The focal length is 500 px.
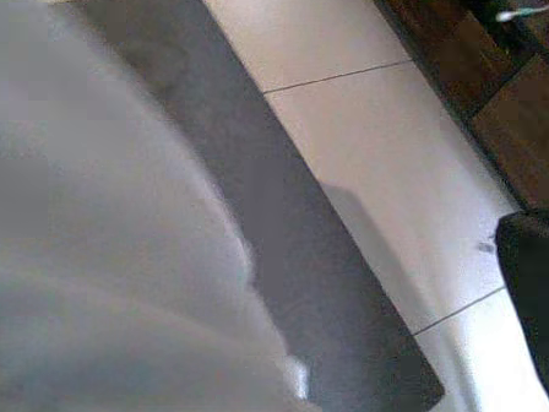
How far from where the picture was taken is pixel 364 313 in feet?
1.54

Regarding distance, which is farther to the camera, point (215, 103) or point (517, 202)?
point (517, 202)

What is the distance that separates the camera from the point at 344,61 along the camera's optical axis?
1.02m

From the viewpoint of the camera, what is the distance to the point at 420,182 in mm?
951

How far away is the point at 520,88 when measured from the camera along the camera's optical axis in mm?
796

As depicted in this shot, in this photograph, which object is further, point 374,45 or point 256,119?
point 374,45

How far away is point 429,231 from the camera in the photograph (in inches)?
35.97

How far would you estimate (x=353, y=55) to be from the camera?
1038mm

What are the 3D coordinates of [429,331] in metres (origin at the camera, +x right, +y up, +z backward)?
(0.268, -0.216, -0.839)

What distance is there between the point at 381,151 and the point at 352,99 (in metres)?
0.12

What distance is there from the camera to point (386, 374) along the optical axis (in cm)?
45.0

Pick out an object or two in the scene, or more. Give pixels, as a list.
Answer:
- cloth (75, 292)

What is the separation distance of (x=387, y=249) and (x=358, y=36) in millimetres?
485

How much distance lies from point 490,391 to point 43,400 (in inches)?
35.31

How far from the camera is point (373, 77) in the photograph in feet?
3.37

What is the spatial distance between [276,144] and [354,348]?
0.23 metres

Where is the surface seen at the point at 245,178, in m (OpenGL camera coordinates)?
(-0.028, 0.028, -0.503)

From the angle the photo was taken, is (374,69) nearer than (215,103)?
No
